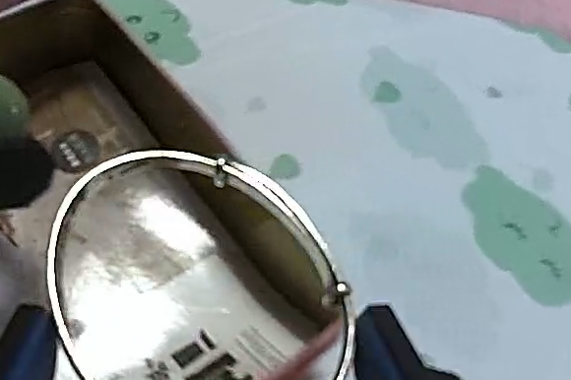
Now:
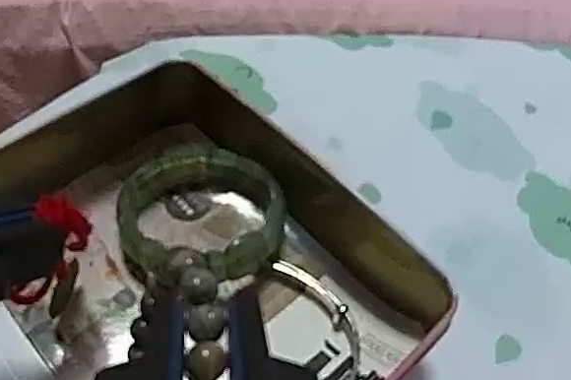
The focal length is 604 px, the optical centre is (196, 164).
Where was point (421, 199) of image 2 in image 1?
[347, 179]
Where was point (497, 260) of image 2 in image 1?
[426, 262]
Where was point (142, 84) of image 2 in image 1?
[35, 16]
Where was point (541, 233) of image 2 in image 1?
[484, 237]
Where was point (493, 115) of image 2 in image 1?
[450, 95]
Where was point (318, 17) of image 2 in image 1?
out of view
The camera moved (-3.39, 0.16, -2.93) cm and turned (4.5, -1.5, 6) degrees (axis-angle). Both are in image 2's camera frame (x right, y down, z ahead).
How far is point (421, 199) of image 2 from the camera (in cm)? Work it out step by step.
In image 1: (347, 179)
Lens distortion: too large to triangulate
Depth by eye ≈ 24.8 cm
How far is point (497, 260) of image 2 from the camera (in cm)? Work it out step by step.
In image 1: (426, 262)
Lens distortion: too large to triangulate
Depth by eye ≈ 22.6 cm
